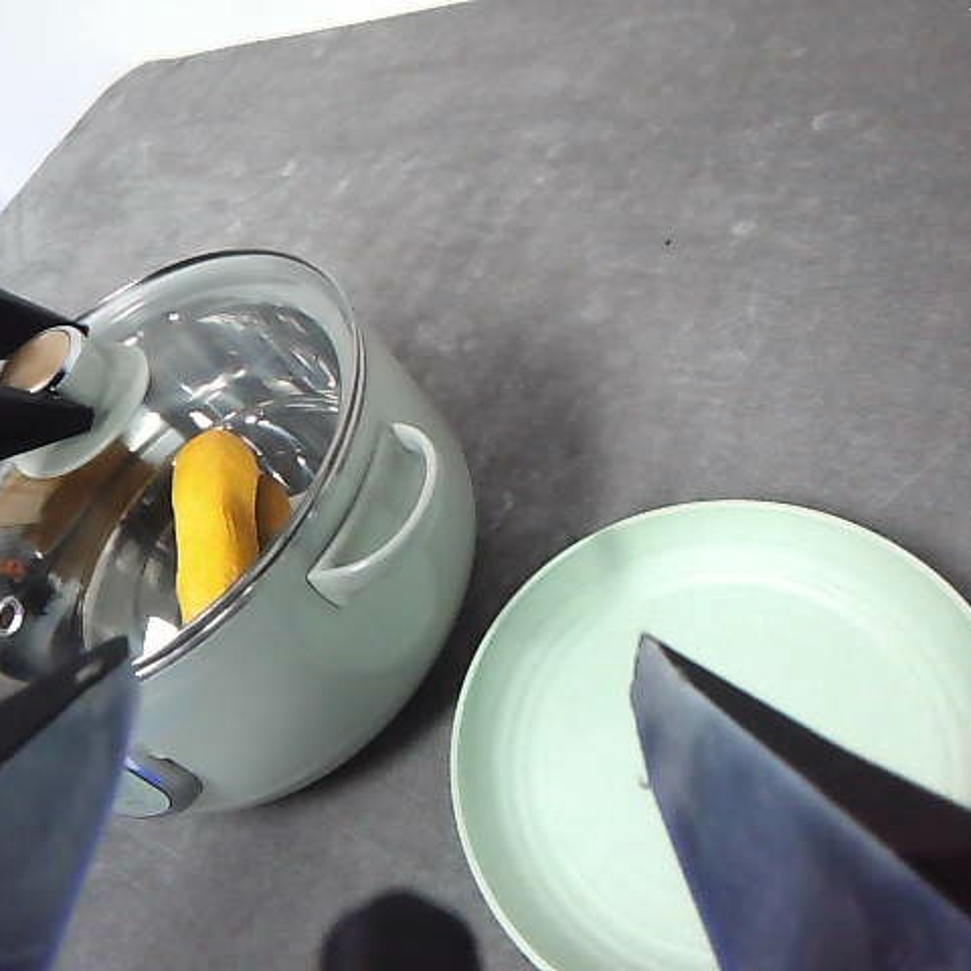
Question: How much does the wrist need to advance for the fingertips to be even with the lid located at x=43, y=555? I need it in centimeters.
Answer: 32.3 cm more.

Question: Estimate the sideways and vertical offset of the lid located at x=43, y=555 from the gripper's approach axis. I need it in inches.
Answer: To center the lid located at x=43, y=555 on the tool axis, the gripper moves 7.1 in to the left and 5.5 in down.

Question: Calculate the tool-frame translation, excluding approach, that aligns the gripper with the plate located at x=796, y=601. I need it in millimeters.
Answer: Go 163 mm to the right and 103 mm down.

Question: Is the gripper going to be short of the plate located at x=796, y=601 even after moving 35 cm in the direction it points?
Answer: Nope

